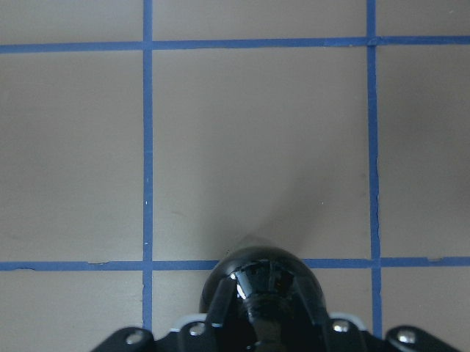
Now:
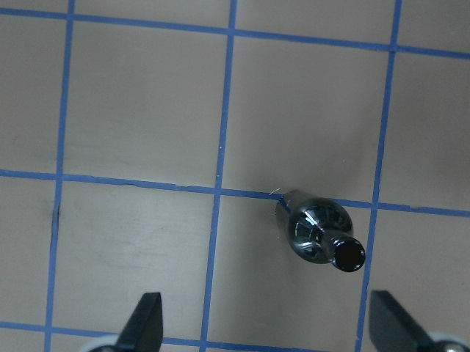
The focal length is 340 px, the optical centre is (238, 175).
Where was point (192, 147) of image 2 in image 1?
[106, 207]
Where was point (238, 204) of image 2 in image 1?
[178, 282]
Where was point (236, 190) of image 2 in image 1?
[174, 261]
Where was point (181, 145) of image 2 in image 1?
[90, 205]
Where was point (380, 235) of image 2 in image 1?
[390, 305]
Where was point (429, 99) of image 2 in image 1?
[433, 104]
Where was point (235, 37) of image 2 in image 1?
[153, 51]
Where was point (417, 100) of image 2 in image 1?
[415, 108]
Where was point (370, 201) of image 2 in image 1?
[368, 257]
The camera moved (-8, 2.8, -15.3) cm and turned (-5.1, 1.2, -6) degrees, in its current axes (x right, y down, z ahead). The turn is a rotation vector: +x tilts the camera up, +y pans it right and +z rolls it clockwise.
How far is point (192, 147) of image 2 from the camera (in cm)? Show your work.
Same point in image 1: (106, 207)
Lens distortion: small
Without the rotation = (106, 207) rotated by (5.1, -1.2, 6) degrees = (97, 162)
Parallax in x = 97 − 192 = -95 px
Pixels from centre = 97 − 238 = -141 px
Depth = (focal length × move right − pixels from centre × move ahead) ÷ parallax = (340 × (-8) − (-141) × (-15.3)) ÷ (-95) = (-2720 − 2157.3) ÷ (-95) = -4877.3 ÷ (-95) = 51.3 cm
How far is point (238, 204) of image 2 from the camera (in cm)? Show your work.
Same point in image 1: (178, 282)
Lens distortion: small
Without the rotation = (178, 282) rotated by (5.1, -1.2, 6) degrees = (163, 243)
Parallax in x = 163 − 238 = -75 px
Pixels from centre = 163 − 238 = -75 px
Depth = (focal length × move right − pixels from centre × move ahead) ÷ parallax = (340 × (-8) − (-75) × (-15.3)) ÷ (-75) = (-2720 − 1147.5) ÷ (-75) = -3867.5 ÷ (-75) = 51.6 cm
